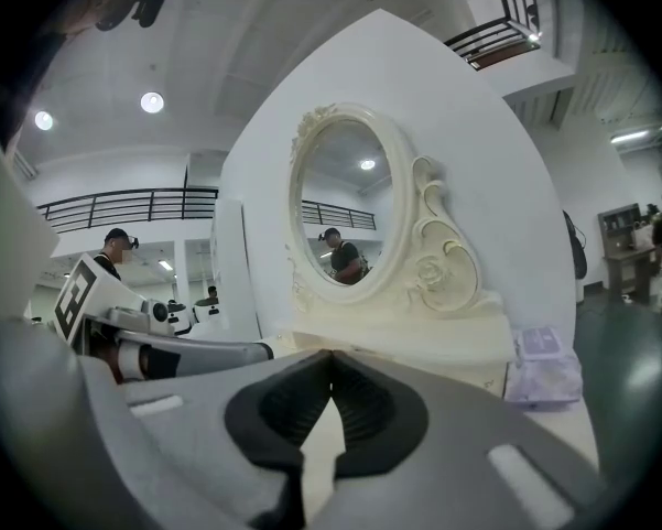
Estimate how far from the lens the surface at (347, 125) is. Answer in centimetres. Digits only.
43.8
For this image, is the camera closer to the surface at (317, 134) or not, when compared with the surface at (446, 346)? (Y/N)
N
In terms of distance from the camera, by what margin does the surface at (383, 309) exceed the surface at (403, 188) in centimetres? Digits only.
8.3
Under 15 cm from the camera, the surface at (394, 228)? (Y/N)
N
Can you measure the surface at (446, 346) to the surface at (415, 299) in centimetres? Digits only.
14.3
From the camera, how far is the surface at (415, 299) in centimetres? Digits only.
32.7
